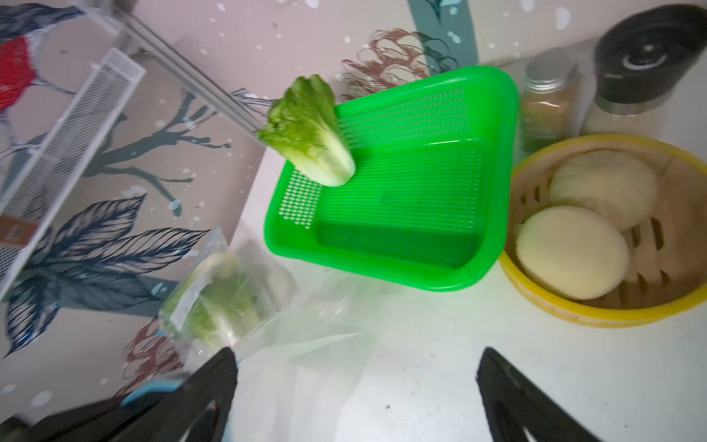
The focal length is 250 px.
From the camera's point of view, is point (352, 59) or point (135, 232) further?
point (135, 232)

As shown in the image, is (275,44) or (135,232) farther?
(135,232)

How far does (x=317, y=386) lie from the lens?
0.38 meters

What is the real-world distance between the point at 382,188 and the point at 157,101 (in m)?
0.59

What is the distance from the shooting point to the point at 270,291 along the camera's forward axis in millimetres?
518

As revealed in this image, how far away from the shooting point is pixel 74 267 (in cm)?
49.8

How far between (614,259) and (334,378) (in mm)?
351

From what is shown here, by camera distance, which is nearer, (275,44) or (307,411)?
(307,411)

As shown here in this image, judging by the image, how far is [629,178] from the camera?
0.22 metres

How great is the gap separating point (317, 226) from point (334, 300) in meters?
0.14

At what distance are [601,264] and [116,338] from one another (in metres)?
0.83

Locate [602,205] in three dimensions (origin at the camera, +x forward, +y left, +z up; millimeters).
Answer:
(218, -219, 11)

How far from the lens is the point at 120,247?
0.55 meters

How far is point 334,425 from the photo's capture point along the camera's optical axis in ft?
1.14

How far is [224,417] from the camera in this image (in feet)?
0.29

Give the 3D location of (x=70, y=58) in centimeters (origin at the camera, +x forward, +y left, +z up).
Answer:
(48.5, 55.9, 29.2)

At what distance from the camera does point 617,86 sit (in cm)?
20.8

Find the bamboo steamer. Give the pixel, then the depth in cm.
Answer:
[573,310], 20.8 cm
